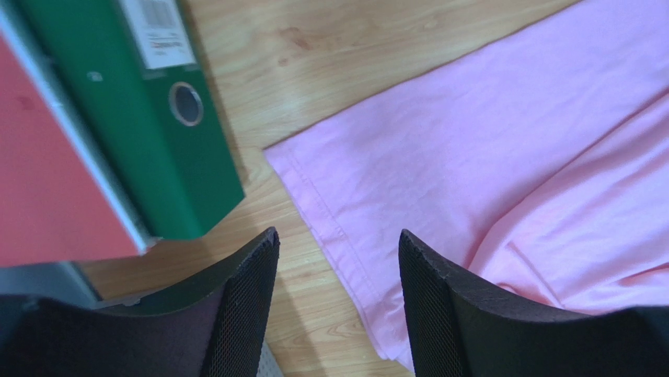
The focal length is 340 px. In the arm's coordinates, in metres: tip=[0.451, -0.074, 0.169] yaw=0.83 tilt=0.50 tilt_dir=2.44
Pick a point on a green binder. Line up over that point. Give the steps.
Green binder: pixel (149, 118)
Going straight down, the gripper lands at: (342, 147)
Error right in the image ~ -0.119 m
Error up in the image ~ 0.037 m
Image right, in the arm's axes = (cos(yaw), sin(yaw)) = (cos(0.83), sin(0.83)) = (0.675, 0.738)
Image up, in the arm's axes = (-sin(yaw), cos(yaw)) = (-0.738, 0.675)
Move = error right * image right + error up * image up = -0.119 * (0.675, 0.738) + 0.037 * (-0.738, 0.675) = (-0.108, -0.063) m
Target = tip + move = (0.451, -0.074) + (-0.108, -0.063) = (0.343, -0.137) m
Length of the move = sqrt((-0.108)**2 + (-0.063)**2) = 0.125 m
Lined up already (within 0.02 m)? 0.125 >= 0.02, so no
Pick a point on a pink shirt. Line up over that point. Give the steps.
Pink shirt: pixel (440, 165)
Going straight down, the gripper lands at: (342, 147)
Error right in the image ~ 0.086 m
Error up in the image ~ -0.014 m
Image right, in the arm's axes = (cos(yaw), sin(yaw)) = (cos(0.83), sin(0.83)) = (0.675, 0.738)
Image up, in the arm's axes = (-sin(yaw), cos(yaw)) = (-0.738, 0.675)
Move = error right * image right + error up * image up = 0.086 * (0.675, 0.738) + (-0.014) * (-0.738, 0.675) = (0.068, 0.054) m
Target = tip + move = (0.451, -0.074) + (0.068, 0.054) = (0.519, -0.020) m
Length of the move = sqrt(0.068**2 + 0.054**2) = 0.087 m
Lined up already (within 0.02 m)? 0.087 >= 0.02, so no
